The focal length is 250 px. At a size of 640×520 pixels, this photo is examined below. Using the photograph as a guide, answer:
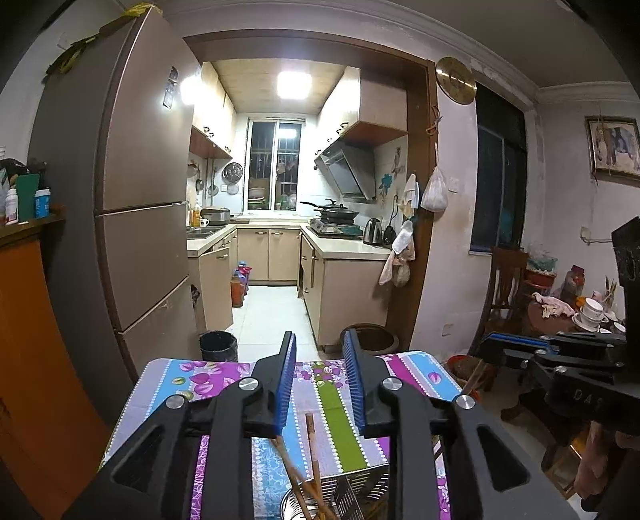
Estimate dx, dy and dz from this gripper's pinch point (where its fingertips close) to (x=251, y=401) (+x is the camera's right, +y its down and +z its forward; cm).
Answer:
(-2.3, 0.9, -5.7)

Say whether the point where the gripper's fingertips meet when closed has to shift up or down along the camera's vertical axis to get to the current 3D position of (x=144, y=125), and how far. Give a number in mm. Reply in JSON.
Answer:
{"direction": "up", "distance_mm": 502}

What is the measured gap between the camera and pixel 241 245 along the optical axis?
2.89 metres

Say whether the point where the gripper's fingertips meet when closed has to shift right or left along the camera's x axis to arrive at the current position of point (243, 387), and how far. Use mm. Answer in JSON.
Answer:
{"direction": "left", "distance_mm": 26}

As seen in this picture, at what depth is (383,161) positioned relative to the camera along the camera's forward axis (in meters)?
1.88

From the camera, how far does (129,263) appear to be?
585 mm

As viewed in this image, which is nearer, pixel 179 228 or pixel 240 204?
pixel 179 228

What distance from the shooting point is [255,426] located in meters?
0.07

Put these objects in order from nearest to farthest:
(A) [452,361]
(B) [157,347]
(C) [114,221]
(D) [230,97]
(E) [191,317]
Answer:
1. (C) [114,221]
2. (B) [157,347]
3. (E) [191,317]
4. (A) [452,361]
5. (D) [230,97]

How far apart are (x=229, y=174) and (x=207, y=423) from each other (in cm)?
342.7

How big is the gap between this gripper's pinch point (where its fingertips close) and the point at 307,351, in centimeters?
179.7

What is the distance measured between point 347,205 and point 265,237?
3.446 feet

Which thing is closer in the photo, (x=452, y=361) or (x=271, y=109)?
(x=452, y=361)

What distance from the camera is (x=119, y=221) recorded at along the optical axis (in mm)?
521

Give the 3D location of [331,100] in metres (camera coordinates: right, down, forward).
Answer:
(0.125, -1.740, 2.057)

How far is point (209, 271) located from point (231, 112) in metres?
2.15

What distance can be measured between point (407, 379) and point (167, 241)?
3.106 feet

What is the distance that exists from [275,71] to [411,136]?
1.41 meters

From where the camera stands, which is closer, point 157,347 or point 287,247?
point 157,347

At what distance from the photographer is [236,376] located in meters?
0.52

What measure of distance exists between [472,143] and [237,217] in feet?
9.18

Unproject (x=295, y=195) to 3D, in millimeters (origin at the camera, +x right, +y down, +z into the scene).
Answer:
(-338, -1106, 3394)

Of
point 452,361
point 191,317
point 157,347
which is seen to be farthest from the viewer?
point 452,361

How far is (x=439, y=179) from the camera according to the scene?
1207 mm

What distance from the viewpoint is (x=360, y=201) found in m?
2.33

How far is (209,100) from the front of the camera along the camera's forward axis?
158.5cm

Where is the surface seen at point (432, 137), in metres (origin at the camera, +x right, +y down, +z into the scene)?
(0.658, -0.786, 1.169)
